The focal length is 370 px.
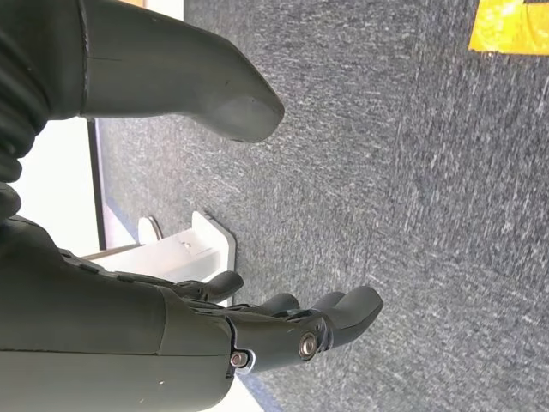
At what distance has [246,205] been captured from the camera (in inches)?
52.25

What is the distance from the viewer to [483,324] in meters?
0.67

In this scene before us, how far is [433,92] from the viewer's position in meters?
0.69

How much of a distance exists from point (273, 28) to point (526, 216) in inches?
31.91

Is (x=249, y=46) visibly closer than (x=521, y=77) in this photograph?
No

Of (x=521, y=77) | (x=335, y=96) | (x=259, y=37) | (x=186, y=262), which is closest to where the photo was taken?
(x=521, y=77)

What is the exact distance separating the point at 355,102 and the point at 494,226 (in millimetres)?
397

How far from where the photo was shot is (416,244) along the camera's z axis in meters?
0.76

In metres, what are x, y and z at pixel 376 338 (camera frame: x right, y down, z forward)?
(0.249, 0.325, 0.895)

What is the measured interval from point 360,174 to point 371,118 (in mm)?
131

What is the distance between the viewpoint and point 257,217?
50.14 inches

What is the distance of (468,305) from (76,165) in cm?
332.3

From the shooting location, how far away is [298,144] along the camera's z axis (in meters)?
1.03

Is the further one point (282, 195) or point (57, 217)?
point (57, 217)

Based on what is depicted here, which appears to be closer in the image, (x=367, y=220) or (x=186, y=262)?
(x=367, y=220)

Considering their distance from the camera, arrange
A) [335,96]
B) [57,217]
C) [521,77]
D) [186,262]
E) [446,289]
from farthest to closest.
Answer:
[57,217] > [186,262] > [335,96] > [446,289] > [521,77]

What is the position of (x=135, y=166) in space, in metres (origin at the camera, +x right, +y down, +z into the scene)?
(-0.937, -0.268, 2.495)

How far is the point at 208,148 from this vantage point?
1.51m

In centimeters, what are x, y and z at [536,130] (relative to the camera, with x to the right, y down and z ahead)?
(40.1, -11.5, 55.6)

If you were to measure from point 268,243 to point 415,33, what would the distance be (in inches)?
30.06

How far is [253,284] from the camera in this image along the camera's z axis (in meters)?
1.36

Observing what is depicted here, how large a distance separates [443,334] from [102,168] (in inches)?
133.21

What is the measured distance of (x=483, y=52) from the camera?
0.60 m
